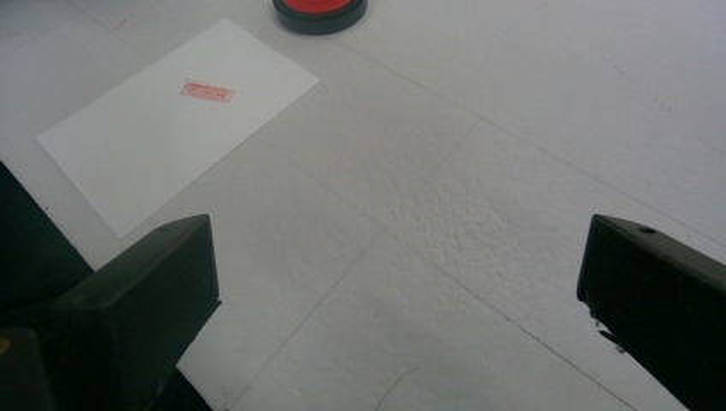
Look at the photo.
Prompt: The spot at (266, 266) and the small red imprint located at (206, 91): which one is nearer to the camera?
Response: spot at (266, 266)

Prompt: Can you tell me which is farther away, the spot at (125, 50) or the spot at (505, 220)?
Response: spot at (125, 50)

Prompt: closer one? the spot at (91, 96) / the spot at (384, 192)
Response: spot at (384, 192)

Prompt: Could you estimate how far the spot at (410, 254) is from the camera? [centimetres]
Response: 18

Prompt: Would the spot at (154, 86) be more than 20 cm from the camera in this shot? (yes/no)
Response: Yes.

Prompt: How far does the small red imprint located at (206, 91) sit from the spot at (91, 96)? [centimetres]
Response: 8

